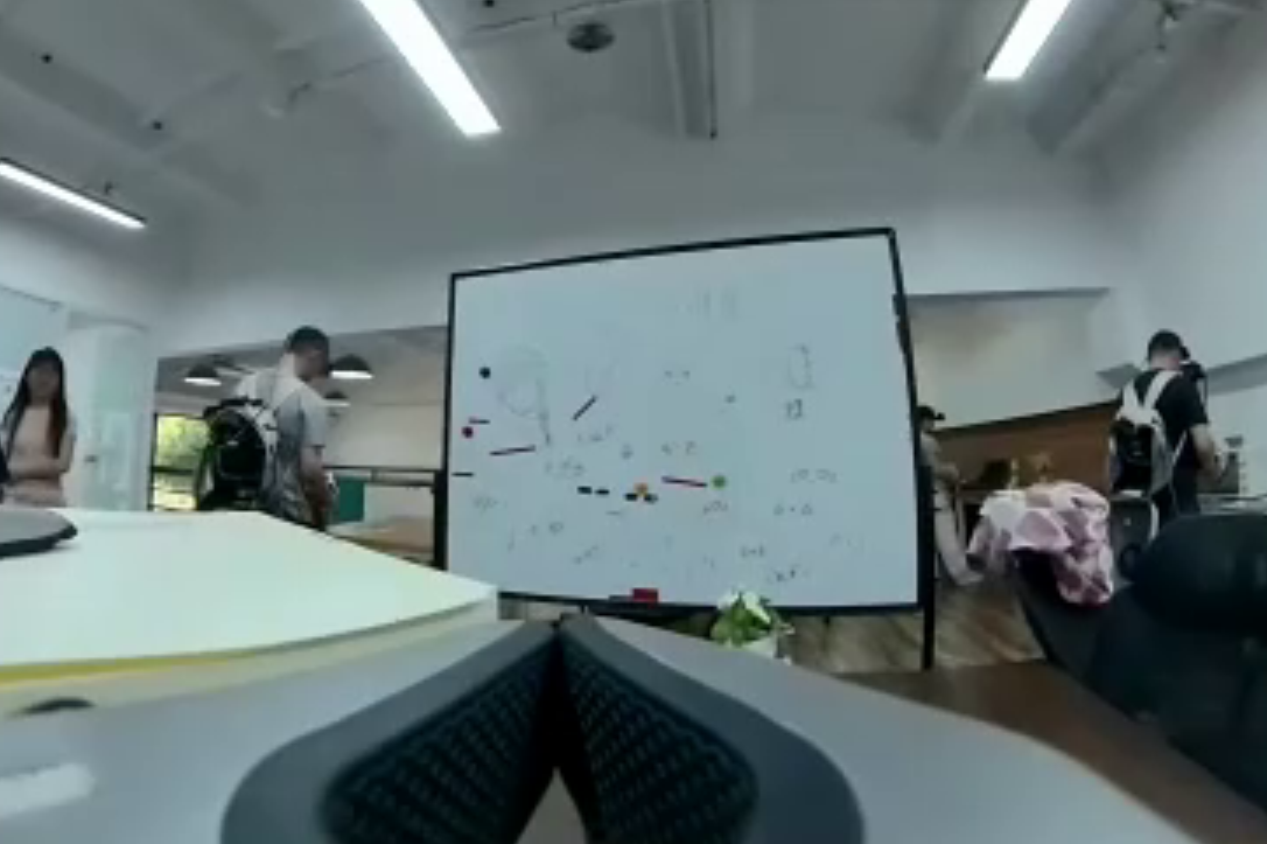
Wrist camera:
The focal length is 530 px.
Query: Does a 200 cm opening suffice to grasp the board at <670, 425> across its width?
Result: Yes
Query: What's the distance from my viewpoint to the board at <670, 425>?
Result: I'd estimate 128.0 cm.
